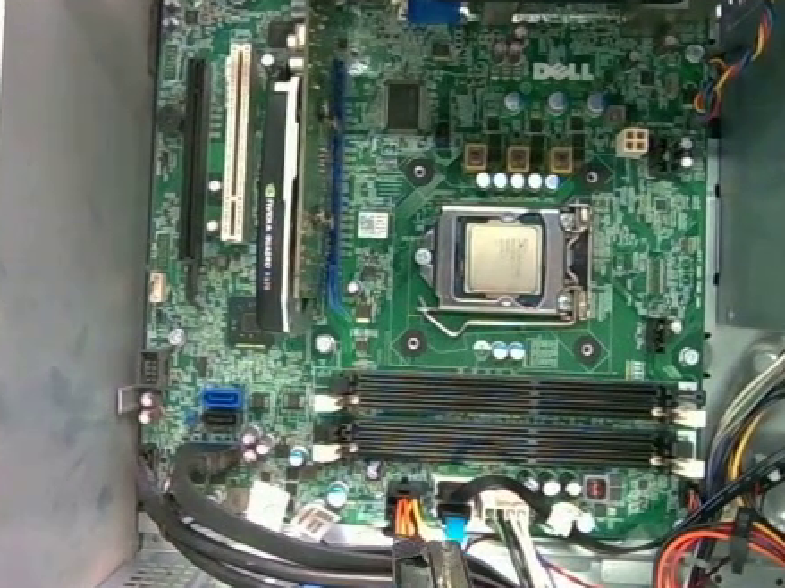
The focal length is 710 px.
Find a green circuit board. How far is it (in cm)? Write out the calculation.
Location: (430, 122)
Endpoints: (152, 232), (701, 260)
Apparent size = sqrt((701 - 152)**2 + (260 - 232)**2) = 550 px
Actual size ~ 24.2 cm
Depth = focal length * actual size / apparent size = 710 * 24.2 / 550 = 31.2 cm
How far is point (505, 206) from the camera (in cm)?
30.7
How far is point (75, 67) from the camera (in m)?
0.255
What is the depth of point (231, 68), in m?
0.306
